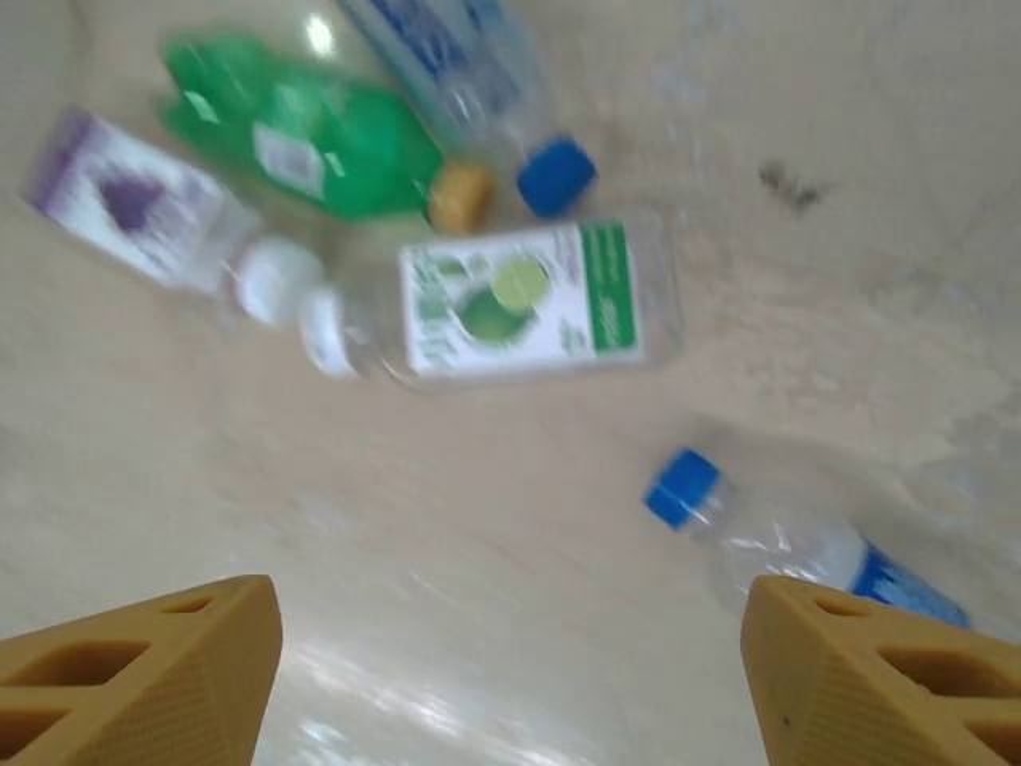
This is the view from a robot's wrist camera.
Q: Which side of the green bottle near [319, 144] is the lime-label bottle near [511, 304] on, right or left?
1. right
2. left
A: 1
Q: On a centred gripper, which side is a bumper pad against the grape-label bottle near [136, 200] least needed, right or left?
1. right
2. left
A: 1
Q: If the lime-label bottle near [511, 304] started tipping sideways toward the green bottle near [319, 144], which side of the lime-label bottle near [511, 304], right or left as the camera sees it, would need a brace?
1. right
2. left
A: 2
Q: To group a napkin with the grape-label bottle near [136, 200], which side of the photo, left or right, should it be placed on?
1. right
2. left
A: 2
